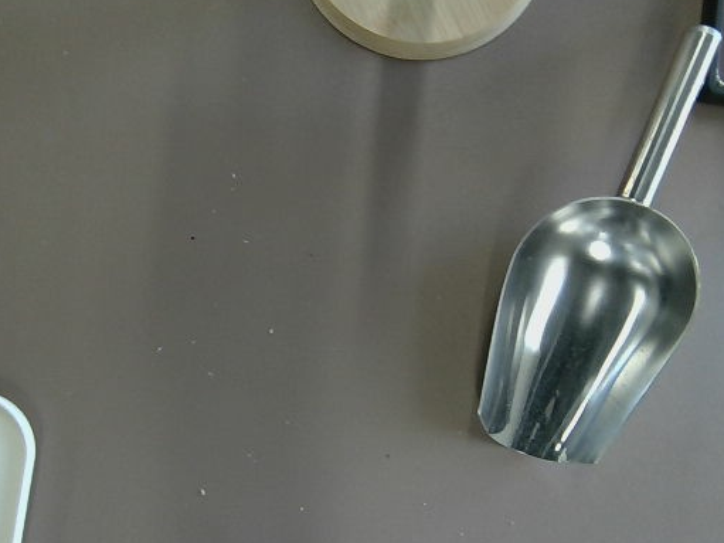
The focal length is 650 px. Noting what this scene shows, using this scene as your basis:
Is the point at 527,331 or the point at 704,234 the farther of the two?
the point at 704,234

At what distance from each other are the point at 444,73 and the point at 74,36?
0.219 metres

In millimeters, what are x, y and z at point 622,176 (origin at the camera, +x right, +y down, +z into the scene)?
(150, -55, 382)

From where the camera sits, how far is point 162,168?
1.259ft

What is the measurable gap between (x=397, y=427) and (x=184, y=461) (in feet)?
0.402

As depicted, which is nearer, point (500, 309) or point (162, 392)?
point (500, 309)

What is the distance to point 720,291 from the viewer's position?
14.79 inches

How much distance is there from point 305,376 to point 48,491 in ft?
0.524

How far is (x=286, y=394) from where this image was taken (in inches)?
14.62

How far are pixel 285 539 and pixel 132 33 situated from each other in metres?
0.307

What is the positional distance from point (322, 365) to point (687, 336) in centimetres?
20.9

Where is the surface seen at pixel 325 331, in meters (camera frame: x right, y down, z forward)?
(-0.021, 0.034, 0.374)

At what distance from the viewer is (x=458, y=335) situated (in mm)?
374

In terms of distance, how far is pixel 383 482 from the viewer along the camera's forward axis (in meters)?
0.367

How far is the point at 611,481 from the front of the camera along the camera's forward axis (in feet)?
1.202

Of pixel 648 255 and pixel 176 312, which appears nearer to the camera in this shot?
pixel 648 255

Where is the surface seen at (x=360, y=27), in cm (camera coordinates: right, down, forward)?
(-0.1, -13.9, 37.9)

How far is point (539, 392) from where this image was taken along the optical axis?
352 mm

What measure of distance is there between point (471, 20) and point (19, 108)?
268mm

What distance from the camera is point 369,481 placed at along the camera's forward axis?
0.367m

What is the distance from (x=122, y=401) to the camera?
1.219 ft
